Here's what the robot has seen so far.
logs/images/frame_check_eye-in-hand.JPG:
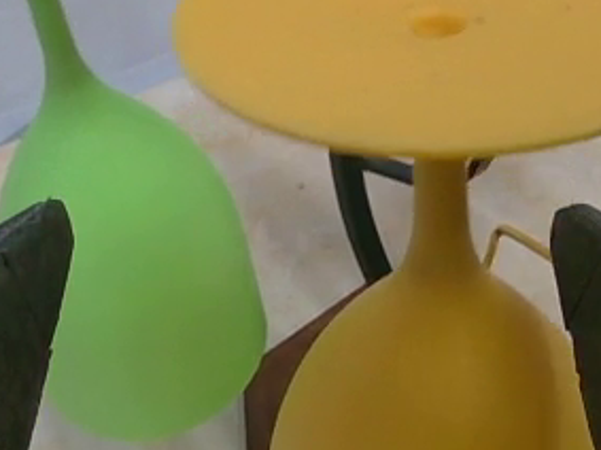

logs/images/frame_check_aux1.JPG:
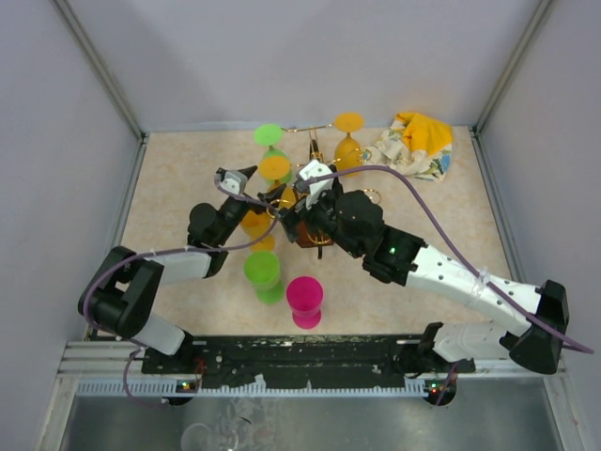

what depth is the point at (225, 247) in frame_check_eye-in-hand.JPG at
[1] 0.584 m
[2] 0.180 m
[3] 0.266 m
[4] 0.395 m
3
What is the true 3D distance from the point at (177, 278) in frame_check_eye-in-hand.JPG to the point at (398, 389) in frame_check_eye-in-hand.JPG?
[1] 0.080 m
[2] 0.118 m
2
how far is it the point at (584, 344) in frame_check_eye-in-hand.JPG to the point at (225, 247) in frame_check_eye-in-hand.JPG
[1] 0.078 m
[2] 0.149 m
2
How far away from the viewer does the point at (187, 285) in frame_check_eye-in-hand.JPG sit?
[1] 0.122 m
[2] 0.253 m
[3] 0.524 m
2
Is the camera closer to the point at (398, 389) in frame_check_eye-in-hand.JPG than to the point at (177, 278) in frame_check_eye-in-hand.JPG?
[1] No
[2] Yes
2
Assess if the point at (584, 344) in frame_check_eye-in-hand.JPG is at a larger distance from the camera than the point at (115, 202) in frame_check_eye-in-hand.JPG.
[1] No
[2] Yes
1
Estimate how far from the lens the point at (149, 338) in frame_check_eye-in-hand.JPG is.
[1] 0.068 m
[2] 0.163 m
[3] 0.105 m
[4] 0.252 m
4
